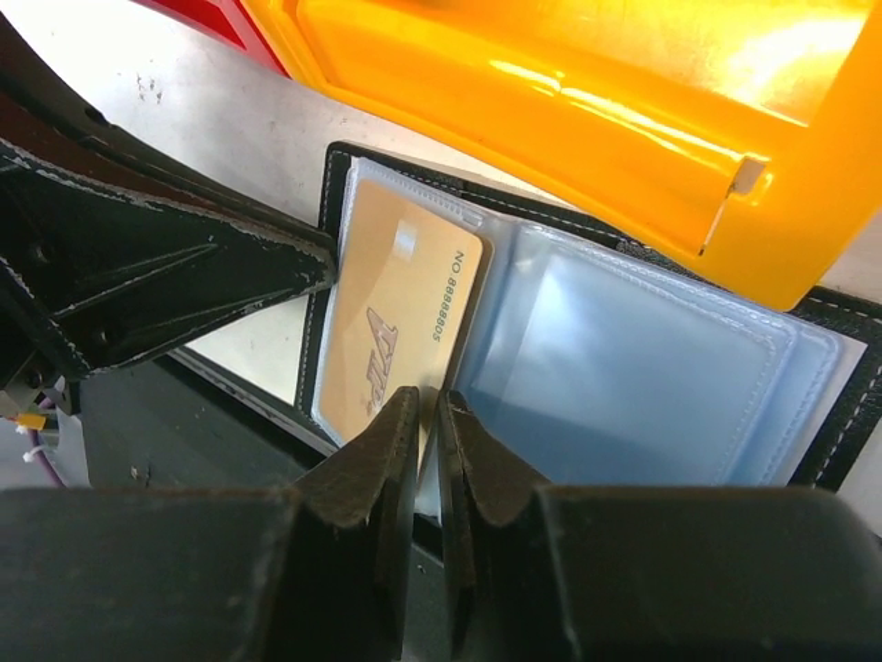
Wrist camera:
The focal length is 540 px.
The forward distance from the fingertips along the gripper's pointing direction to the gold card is 31 mm.
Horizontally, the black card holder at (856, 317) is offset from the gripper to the right.
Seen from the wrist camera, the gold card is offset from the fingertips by 5 mm left.
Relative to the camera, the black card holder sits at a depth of 99 mm.
